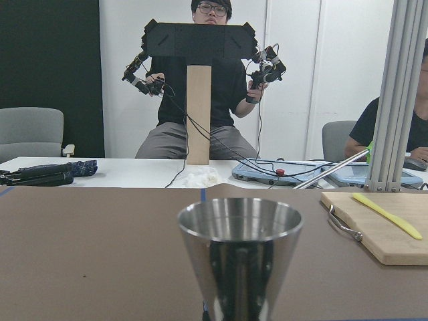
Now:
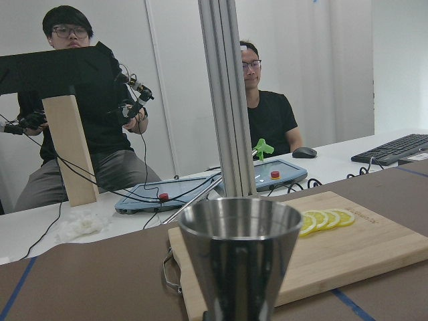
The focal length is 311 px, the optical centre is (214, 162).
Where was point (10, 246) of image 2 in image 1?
[146, 182]
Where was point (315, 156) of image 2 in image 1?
[425, 170]
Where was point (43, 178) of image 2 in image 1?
[161, 135]
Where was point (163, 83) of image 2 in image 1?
hidden
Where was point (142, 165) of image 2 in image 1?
[246, 143]
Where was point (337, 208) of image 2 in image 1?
out of view
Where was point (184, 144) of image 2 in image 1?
[271, 135]
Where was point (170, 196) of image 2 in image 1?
[285, 173]
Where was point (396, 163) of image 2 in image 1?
out of view
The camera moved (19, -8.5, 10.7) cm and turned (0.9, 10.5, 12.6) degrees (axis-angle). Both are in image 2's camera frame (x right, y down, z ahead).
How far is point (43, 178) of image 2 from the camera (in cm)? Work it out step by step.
Match in image 1: (161, 135)
Lens distortion: small
Corrected for the turn = (161, 135) rotated by (-0.9, -10.5, -12.6) degrees = (96, 158)
Parallax in x = 96 - 43 = 53 px
Pixels from centre = 96 - 214 = -118 px
Depth = (focal length * move right - pixels from centre * move ahead) / parallax = (311 * 19 - (-118) * 10.7) / 53 = (5909 - (-1262.6)) / 53 = 7171.6 / 53 = 135.3 cm
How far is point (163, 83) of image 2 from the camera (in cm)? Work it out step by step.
Match in image 1: hidden, so can't triangulate
Depth ~ 242.1 cm
